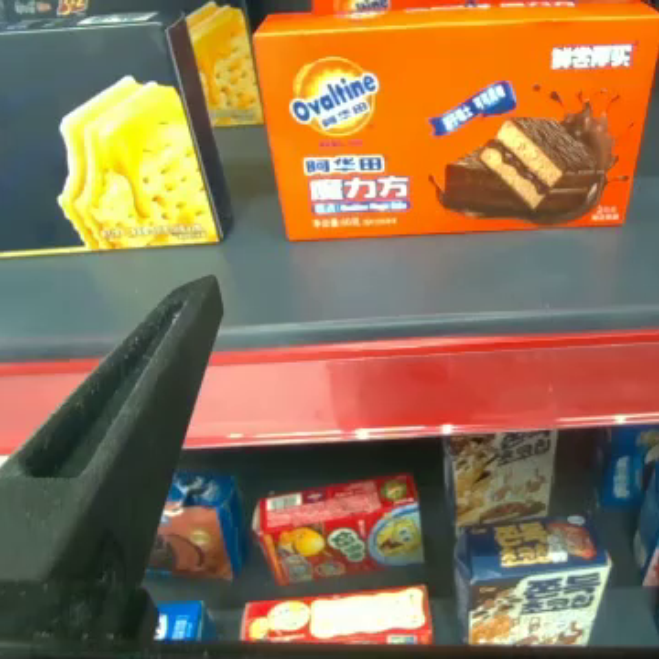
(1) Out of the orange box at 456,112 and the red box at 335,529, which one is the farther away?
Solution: Farther: the red box
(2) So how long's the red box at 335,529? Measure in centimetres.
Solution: 13.3cm end to end.
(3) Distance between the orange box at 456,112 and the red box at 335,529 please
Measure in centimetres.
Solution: About 35.6cm, straight-line.
